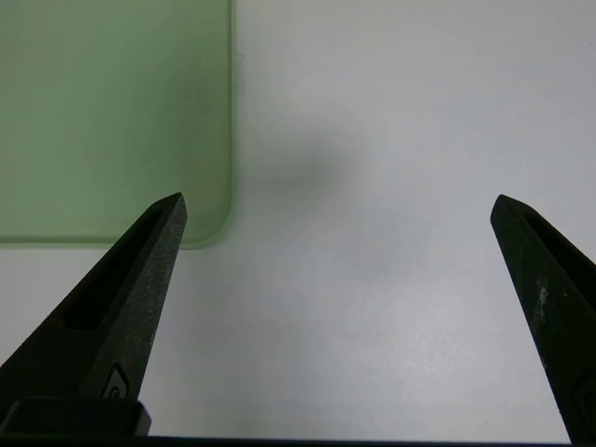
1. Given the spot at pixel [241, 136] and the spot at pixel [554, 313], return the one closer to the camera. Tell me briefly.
Closer: the spot at pixel [554, 313]
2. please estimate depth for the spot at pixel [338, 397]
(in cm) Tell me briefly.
About 28.7 centimetres from the camera.
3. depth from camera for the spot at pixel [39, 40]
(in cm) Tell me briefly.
Roughly 30.1 centimetres from the viewpoint.
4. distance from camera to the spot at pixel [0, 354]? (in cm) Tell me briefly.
The camera is 30.3 centimetres from the spot at pixel [0, 354].
